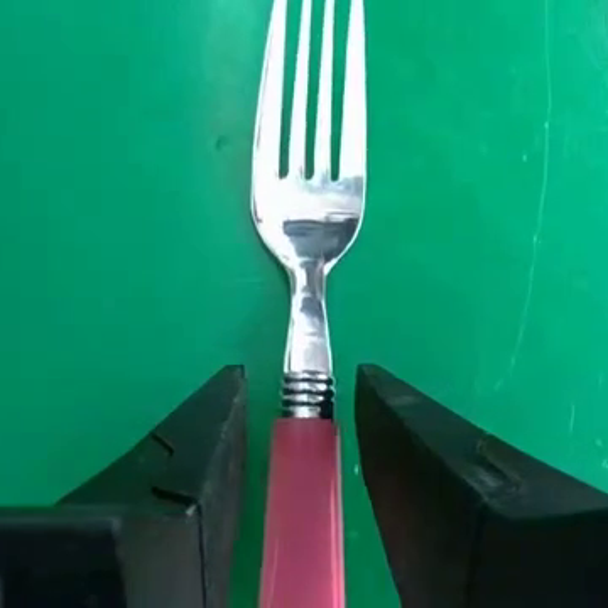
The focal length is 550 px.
<question>What's the forward offset of the fork at (x=299, y=254) from the fingertips along the tool axis (cm)? Roughly is fine.</question>
<answer>2 cm</answer>
<question>With depth held fixed, what translation aligns the gripper with the fork at (x=299, y=254) (cm)? Roughly is fine.</question>
<answer>0 cm to the left; 2 cm up</answer>
